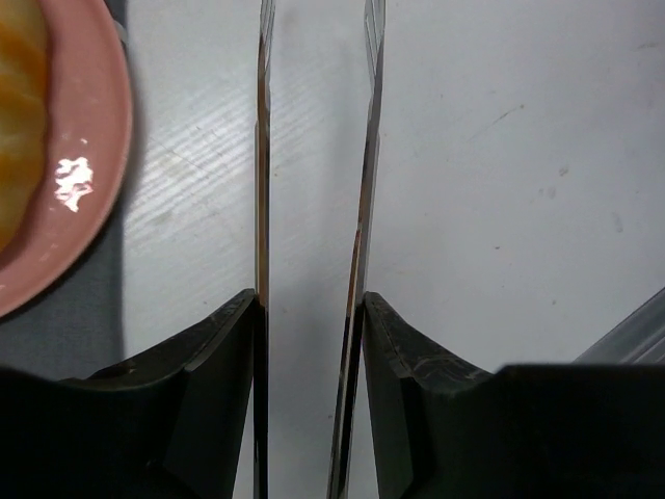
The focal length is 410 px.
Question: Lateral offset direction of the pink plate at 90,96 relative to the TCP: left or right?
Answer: Going by the photo, left.

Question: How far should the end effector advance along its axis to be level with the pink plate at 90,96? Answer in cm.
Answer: 9.2 cm or so.

